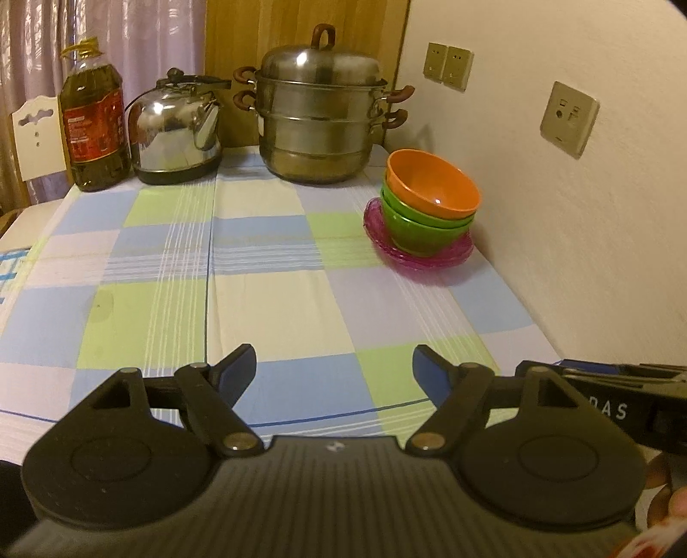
From where the camera sits, does the point at <233, 241> lie nearer than the point at <311, 431>? Return a boolean.
Answer: False
Please estimate how far the point at <413, 330> lies from the point at <311, 431>. I need it in inches. Digits only.
Answer: 7.3
is the point at <413, 330> closer than 30 inches to the camera
Return a boolean.
Answer: True
I'd like the distance from the camera to the point at <194, 188>. I need it in inches. Digits only.
Answer: 24.1
